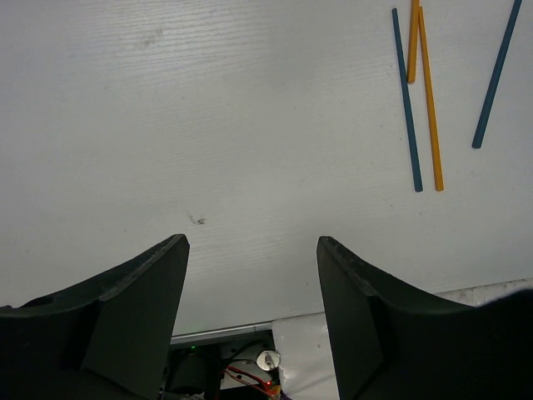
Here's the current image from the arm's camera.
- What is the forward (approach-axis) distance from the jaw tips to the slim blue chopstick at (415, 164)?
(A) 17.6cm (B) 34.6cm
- (A)
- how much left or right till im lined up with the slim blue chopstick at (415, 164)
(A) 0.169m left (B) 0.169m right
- (B)
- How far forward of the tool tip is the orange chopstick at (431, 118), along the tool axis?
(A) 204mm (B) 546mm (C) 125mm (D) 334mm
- (A)
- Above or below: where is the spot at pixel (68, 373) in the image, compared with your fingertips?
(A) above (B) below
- (B)
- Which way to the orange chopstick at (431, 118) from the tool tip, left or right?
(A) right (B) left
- (A)
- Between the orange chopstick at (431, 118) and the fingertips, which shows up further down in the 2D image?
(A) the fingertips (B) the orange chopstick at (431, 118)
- (A)
